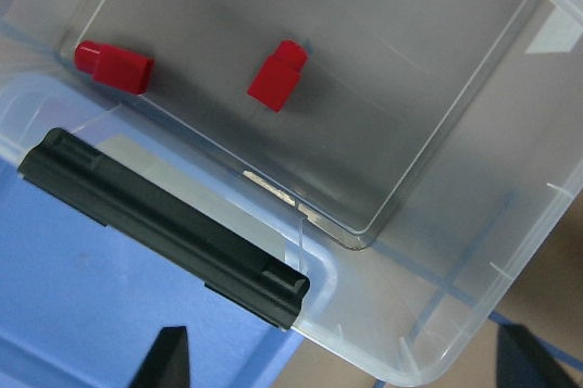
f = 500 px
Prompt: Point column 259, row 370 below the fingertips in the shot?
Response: yes

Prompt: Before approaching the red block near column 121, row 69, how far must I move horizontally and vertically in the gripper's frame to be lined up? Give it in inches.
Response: left 6.3, up 3.8

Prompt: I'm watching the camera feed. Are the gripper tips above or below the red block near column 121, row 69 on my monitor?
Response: below

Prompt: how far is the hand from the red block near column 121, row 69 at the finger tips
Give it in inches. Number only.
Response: 12.5

